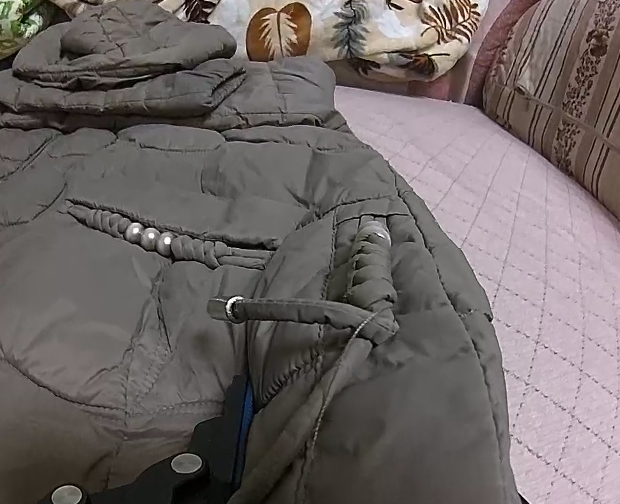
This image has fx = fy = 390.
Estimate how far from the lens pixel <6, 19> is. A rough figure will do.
Looks like 42 centimetres.
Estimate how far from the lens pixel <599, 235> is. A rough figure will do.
Looks like 35 centimetres.
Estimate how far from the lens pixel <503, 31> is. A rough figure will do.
Looks like 63 centimetres.
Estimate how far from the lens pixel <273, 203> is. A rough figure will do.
Looks like 22 centimetres.
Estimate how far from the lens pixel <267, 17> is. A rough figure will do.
Looks like 57 centimetres.
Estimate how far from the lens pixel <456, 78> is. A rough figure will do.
Looks like 70 centimetres.
